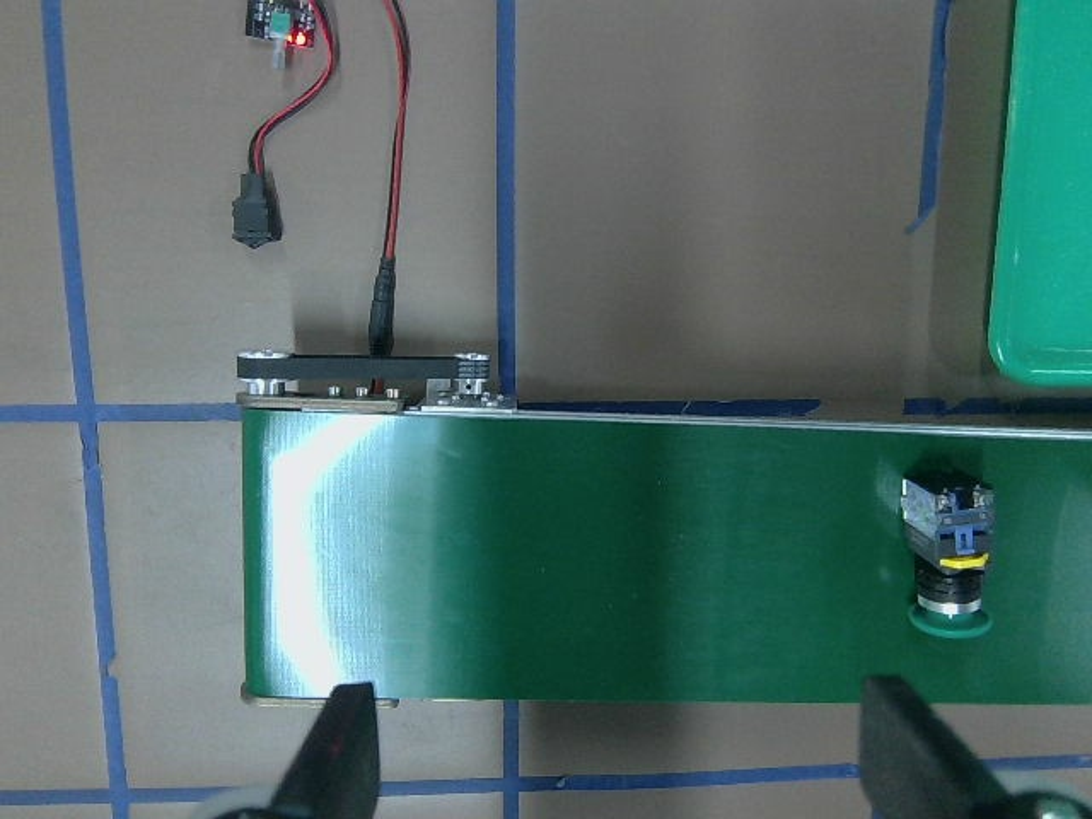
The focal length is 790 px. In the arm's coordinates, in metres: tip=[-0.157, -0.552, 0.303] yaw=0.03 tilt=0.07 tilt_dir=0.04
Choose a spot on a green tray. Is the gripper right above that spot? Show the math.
Green tray: at (1041, 314)
Going straight down, the gripper lands at: (547, 475)
Gap right in the picture ≈ 0.299 m
Gap up in the picture ≈ 0.074 m
Picture right, in the arm's axes = (cos(yaw), sin(yaw)) = (cos(0.03), sin(0.03)) = (1.000, 0.030)
Picture up, in the arm's axes = (-sin(yaw), cos(yaw)) = (-0.030, 1.000)
Move = gap right × picture right + gap up × picture up = 0.299 × (1.000, 0.030) + 0.074 × (-0.030, 1.000) = (0.297, 0.083) m
Target = tip + move = (-0.157, -0.552) + (0.297, 0.083) = (0.140, -0.469) m
Distance to move = √(0.297² + 0.083²) = 0.308 m
Lined up (within 0.02 m)? 0.308 ≥ 0.02, so no
